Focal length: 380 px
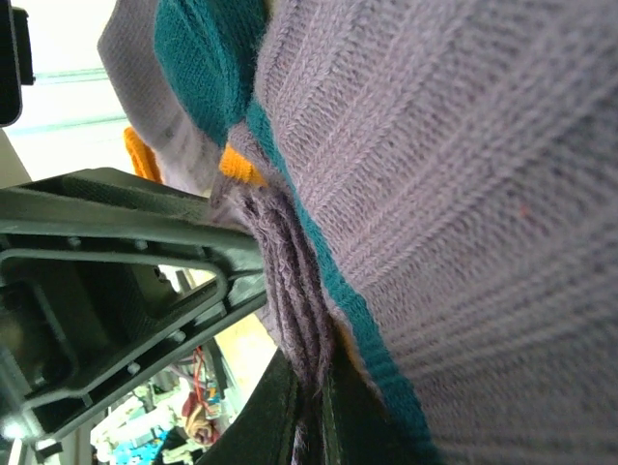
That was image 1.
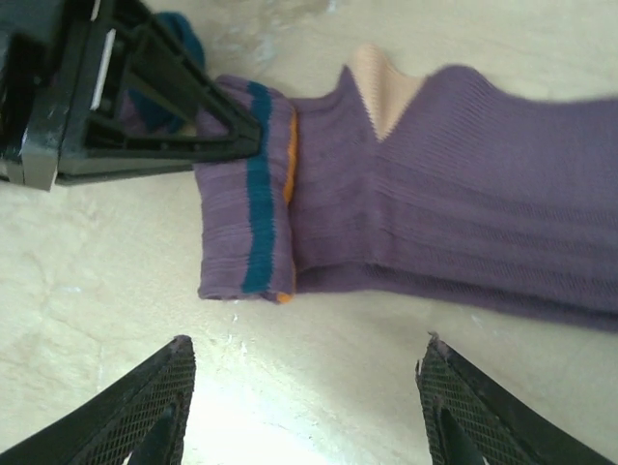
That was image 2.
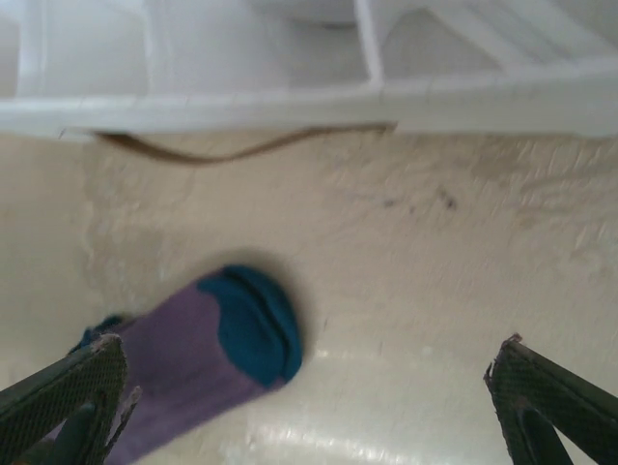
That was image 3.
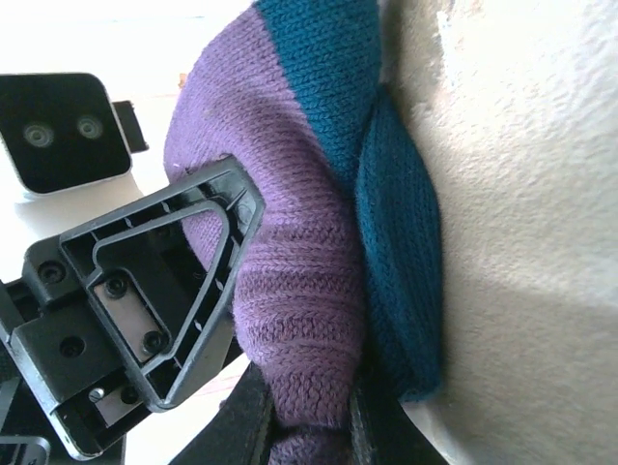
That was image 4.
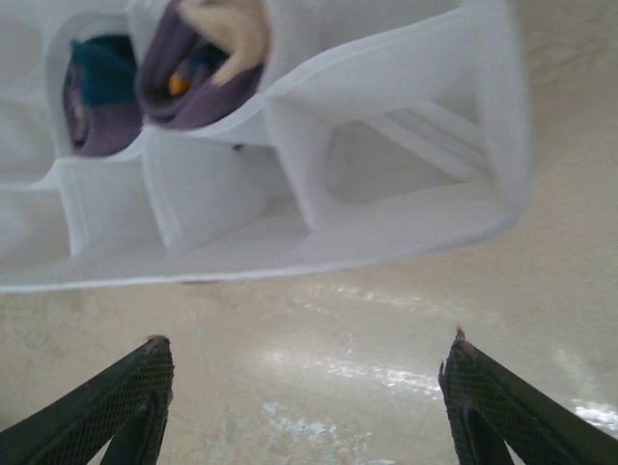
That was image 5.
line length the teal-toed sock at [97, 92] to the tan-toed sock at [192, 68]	0.058m
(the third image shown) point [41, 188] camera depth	0.305m
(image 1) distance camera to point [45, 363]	0.104m
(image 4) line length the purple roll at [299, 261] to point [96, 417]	0.096m
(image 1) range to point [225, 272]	0.098m
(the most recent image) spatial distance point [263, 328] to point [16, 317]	0.340m
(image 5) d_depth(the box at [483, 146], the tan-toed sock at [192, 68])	0.042m
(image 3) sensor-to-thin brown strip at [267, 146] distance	0.216m
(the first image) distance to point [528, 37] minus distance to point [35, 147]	-0.551m
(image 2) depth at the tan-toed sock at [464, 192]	0.164m
